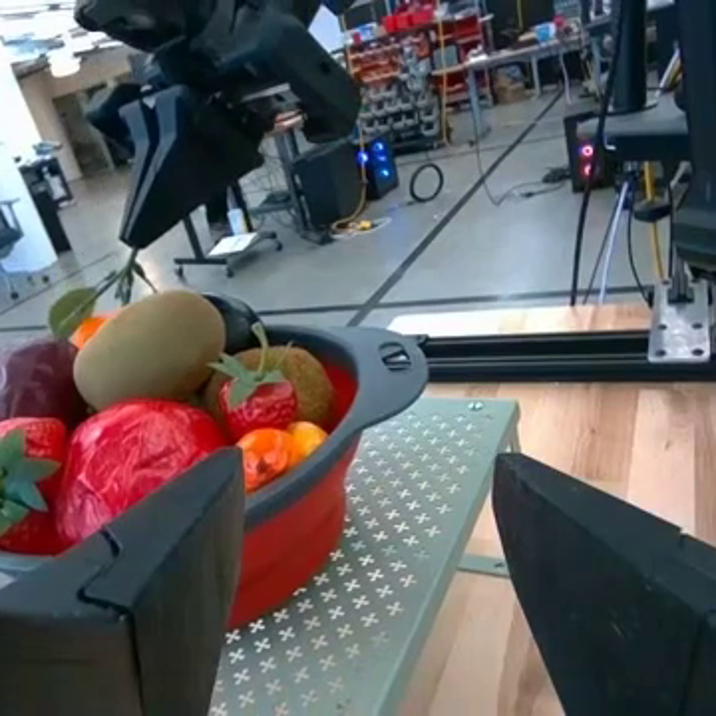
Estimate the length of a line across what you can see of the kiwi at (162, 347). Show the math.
Physical size: about 6.3 cm
Opposite edges: (76, 356), (222, 341)
Size in the image = sqrt((222 - 76)^2 + (356 - 341)^2) = 147 px
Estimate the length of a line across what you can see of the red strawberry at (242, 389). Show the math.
Physical size: about 2.8 cm
Opposite edges: (218, 402), (280, 371)
Size in the image = sqrt((280 - 218)^2 + (402 - 371)^2) = 69 px
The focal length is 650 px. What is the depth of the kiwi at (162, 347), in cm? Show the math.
Depth = focal length * physical size / size in the image = 650 * 6.3 / 147 = 27.9 cm
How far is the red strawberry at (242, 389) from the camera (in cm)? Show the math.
Depth = focal length * physical size / size in the image = 650 * 2.8 / 69 = 26.4 cm
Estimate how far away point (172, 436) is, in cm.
24.2
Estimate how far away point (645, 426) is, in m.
0.537
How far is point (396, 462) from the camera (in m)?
0.359
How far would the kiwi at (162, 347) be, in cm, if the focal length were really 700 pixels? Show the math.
Depth = focal length * physical size / size in the image = 700 * 6.3 / 147 = 30.0 cm
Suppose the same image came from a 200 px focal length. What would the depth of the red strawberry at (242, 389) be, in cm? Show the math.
Depth = focal length * physical size / size in the image = 200 * 2.8 / 69 = 8.1 cm
